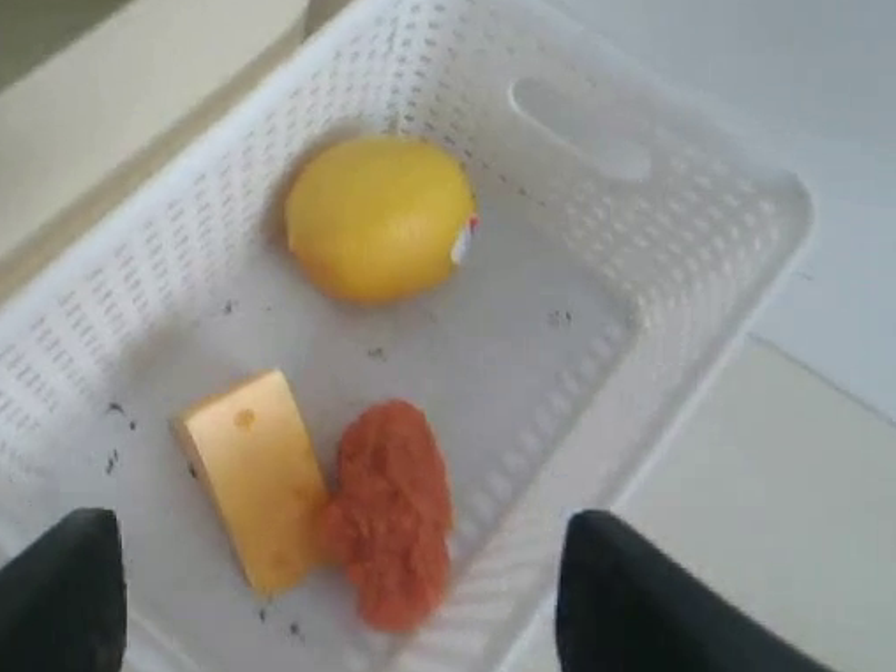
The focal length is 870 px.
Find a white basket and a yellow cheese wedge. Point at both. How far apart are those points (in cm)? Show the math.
White basket: pixel (634, 240), depth ≈ 29.9 cm
Yellow cheese wedge: pixel (246, 440), depth ≈ 25.5 cm
Offset across the image ≈ 14.3 cm
Depth offset = 29.9 - 25.5 = 4.4 cm
Distance = sqrt(offset across the image^2 + depth offset^2) = sqrt(14.3^2 + 4.4^2) = 15.0 cm
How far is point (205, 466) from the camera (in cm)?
25.2
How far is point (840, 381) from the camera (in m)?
0.318
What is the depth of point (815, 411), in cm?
31.7
